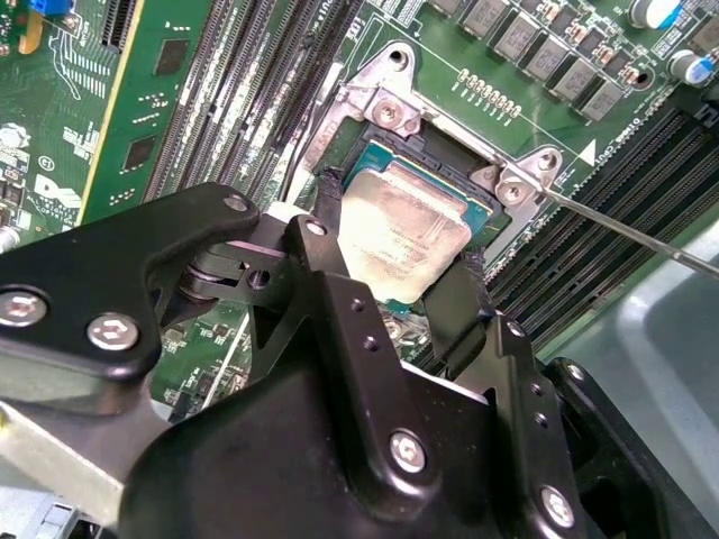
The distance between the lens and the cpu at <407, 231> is 14 cm.
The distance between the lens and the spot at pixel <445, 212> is 14 cm.
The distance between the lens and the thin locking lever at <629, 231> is 11 cm.
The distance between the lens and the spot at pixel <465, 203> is 14 cm.
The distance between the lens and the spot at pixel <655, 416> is 14 cm.
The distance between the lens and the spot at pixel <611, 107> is 13 cm.
